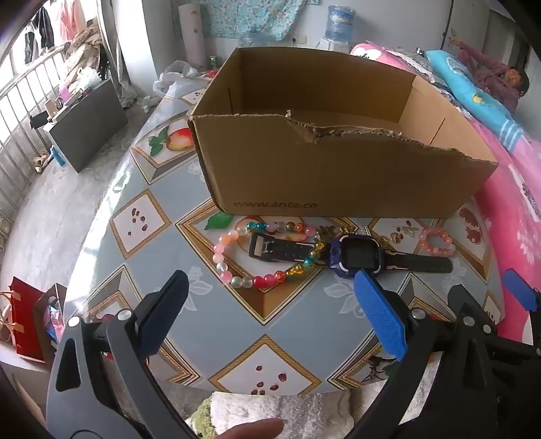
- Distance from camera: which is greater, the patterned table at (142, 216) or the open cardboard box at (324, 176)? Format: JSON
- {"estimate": "patterned table"}
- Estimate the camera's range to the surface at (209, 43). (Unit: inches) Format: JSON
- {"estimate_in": 56.5}
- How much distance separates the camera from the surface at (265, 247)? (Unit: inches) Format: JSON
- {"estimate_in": 7.4}
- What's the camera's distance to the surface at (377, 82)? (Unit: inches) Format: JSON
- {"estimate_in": 10.3}
